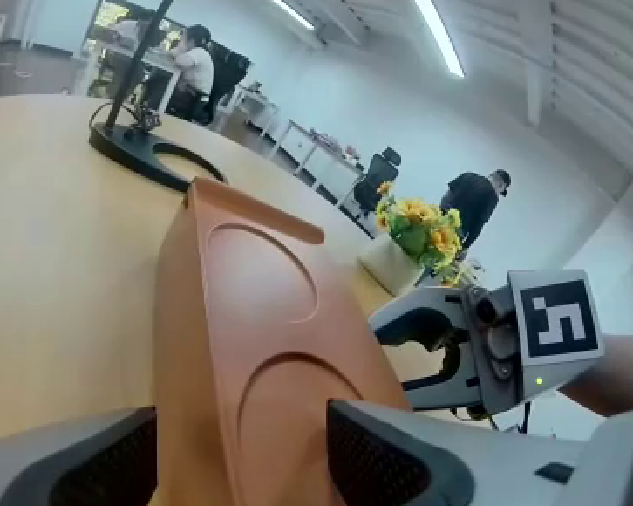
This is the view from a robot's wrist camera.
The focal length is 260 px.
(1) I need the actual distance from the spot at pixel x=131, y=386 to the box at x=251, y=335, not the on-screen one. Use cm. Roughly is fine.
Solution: 9 centimetres
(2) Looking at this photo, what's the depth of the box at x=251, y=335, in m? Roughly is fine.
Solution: 0.12 metres
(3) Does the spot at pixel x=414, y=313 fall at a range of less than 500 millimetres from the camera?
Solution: yes
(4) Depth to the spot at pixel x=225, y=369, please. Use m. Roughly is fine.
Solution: 0.10 metres
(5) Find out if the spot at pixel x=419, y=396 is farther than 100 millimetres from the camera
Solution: yes
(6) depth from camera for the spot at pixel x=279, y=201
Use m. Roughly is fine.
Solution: 0.56 metres
